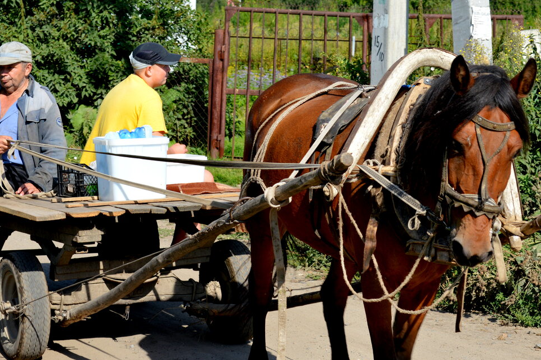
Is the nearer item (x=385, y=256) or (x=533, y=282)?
(x=385, y=256)

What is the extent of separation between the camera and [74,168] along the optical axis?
4387 mm

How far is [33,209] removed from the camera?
4.25 m

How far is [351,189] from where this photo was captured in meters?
3.28

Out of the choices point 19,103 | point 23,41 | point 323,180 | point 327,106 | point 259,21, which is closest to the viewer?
point 323,180

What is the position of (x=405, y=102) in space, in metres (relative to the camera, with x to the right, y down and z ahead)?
(0.64, -0.37, 3.25)

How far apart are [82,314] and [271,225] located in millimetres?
1584

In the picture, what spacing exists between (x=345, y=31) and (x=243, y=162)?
2230 cm

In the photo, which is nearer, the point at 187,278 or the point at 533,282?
the point at 533,282

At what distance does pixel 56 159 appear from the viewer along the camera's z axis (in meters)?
4.82

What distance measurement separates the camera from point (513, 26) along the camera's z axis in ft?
21.5

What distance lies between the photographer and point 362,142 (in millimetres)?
3105

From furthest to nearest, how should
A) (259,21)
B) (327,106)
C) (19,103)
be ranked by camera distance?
1. (259,21)
2. (19,103)
3. (327,106)

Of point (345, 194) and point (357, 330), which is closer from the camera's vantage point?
point (345, 194)

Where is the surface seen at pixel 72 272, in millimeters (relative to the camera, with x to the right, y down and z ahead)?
(-1288, 600, 4533)

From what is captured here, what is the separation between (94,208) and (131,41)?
819 centimetres

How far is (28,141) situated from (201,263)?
155 centimetres

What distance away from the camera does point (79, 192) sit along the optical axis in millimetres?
4738

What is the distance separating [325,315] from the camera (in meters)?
4.32

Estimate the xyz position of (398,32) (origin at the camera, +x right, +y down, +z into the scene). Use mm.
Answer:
(1136, -1301, 6072)

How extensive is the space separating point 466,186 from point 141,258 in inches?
89.3

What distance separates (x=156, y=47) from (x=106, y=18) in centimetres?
687

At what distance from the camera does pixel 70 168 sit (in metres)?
4.63
